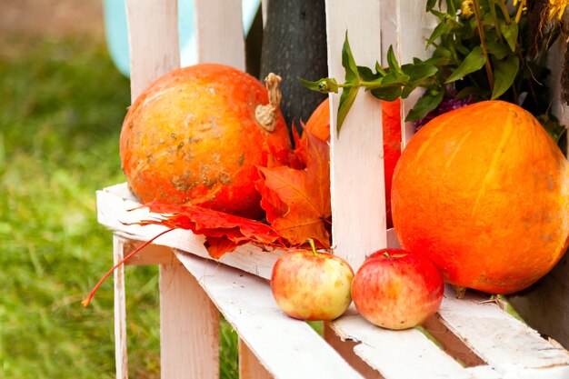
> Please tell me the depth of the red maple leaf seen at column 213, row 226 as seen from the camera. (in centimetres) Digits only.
110.8
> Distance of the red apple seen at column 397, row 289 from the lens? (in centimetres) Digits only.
100.4
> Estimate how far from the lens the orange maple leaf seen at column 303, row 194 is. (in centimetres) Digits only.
113.2
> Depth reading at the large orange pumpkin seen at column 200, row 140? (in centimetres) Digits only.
118.0
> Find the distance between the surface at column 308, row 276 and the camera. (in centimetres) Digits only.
102.6
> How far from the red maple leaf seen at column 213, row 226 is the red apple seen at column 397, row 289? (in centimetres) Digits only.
19.3
